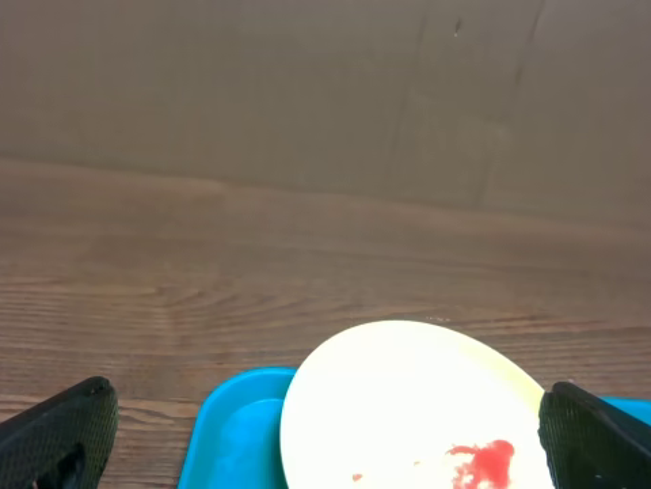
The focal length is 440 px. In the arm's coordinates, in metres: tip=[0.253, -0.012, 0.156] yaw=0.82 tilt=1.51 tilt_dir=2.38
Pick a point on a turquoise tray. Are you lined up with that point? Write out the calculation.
Turquoise tray: at (233, 455)
Spot straight below the gripper: below the image
Error right in the image ≈ -0.028 m
Error up in the image ≈ 0.096 m
Image right, in the arm's axes = (cos(yaw), sin(yaw)) = (cos(0.82), sin(0.82)) = (0.682, 0.731)
Image up, in the arm's axes = (-sin(yaw), cos(yaw)) = (-0.731, 0.682)
Move = error right · image right + error up · image up = -0.028 · (0.682, 0.731) + 0.096 · (-0.731, 0.682) = (-0.089, 0.045) m
Goal = tip + move = (0.253, -0.012) + (-0.089, 0.045) = (0.164, 0.033) m
Length of the move = √((-0.089)² + 0.045²) = 0.100 m
Lined up (within 0.02 m)? 0.100 ≥ 0.02, so no
